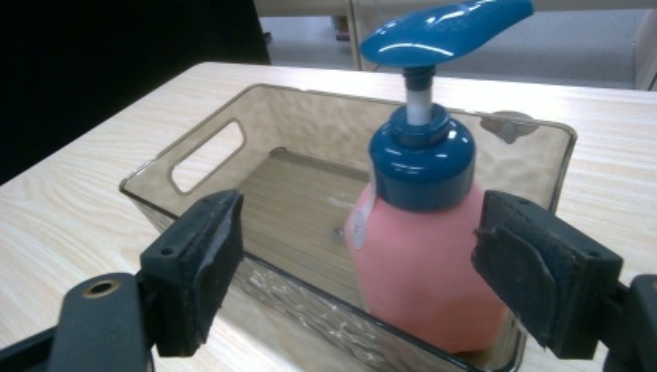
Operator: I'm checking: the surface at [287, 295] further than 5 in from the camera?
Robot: Yes
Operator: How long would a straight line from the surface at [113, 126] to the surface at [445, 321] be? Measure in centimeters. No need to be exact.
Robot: 53 cm
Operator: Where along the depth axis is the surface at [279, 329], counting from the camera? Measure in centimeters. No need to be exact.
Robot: 22 cm
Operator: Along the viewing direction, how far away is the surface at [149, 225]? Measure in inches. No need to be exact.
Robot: 13 in
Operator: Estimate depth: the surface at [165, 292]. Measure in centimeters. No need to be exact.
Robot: 7 cm
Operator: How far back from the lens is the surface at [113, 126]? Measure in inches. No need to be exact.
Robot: 20 in
